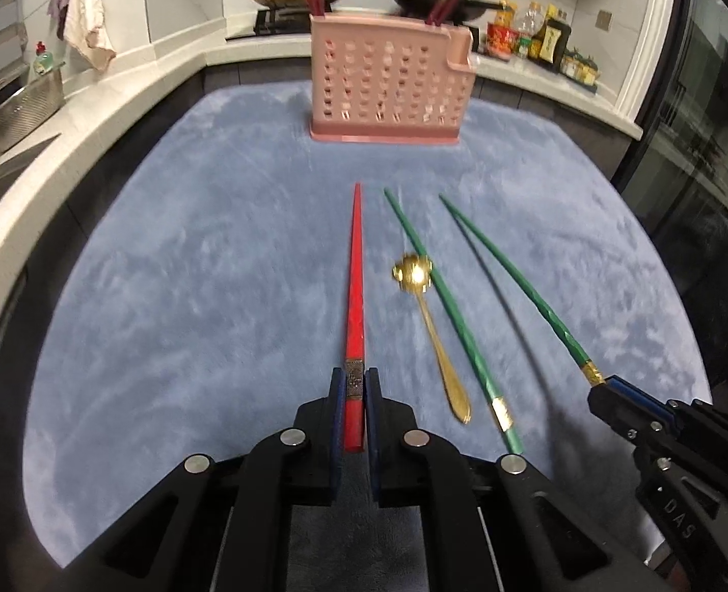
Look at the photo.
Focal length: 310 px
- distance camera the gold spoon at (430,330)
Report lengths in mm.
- 203 mm
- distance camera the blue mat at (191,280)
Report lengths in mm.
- 207 mm
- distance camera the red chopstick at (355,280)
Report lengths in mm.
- 198 mm
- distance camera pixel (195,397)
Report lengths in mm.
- 162 mm
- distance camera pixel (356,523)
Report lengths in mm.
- 134 mm
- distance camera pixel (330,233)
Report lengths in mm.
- 243 mm
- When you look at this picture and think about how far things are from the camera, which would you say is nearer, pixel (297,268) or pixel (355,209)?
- pixel (297,268)
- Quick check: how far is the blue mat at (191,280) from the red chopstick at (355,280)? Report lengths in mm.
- 123 mm
